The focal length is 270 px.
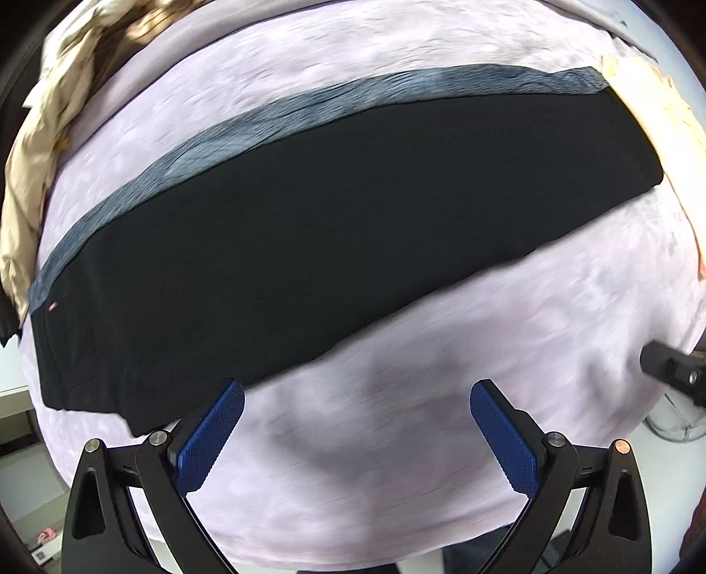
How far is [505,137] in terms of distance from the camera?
20.0cm

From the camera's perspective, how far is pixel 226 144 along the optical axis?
0.698ft

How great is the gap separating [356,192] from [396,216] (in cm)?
3.7

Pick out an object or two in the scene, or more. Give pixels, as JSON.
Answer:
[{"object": "lilac blanket", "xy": [441, 442]}]

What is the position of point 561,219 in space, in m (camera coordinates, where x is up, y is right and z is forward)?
(0.076, 0.197, 0.196)

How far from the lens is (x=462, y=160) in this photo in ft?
0.663

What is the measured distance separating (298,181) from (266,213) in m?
0.037

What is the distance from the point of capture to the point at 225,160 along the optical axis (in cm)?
21.3

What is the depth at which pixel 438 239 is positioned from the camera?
0.201 meters

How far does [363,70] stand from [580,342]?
1.130ft

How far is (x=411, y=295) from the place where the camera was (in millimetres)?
200

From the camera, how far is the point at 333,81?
8.33 inches

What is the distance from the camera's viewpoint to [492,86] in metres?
0.202

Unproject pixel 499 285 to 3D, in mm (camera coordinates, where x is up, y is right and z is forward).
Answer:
(11, 117, 197)

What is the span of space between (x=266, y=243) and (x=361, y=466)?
0.192 m
